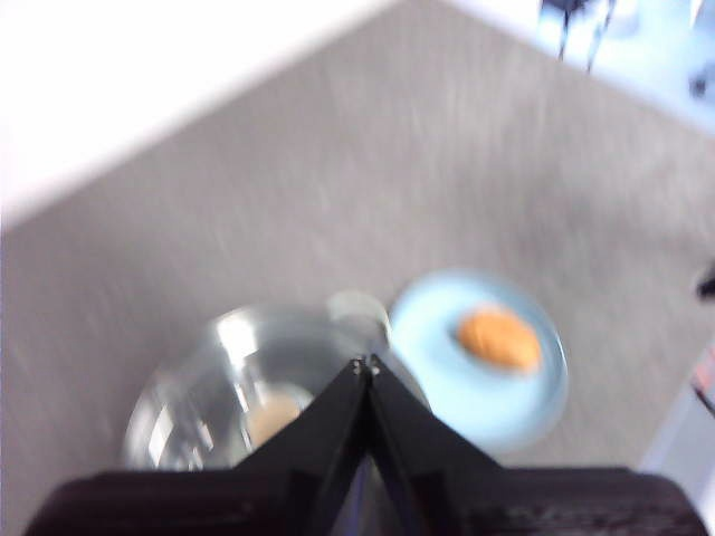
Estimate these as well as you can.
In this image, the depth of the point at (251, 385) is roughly 46.3cm.
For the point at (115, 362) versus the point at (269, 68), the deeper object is the point at (269, 68).
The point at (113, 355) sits 59.0cm from the camera.
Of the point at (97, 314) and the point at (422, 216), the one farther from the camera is the point at (422, 216).
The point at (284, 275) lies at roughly 66.2cm from the camera.
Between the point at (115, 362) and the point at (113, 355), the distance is 1.0cm.
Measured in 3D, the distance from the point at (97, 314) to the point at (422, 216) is 44.2cm.
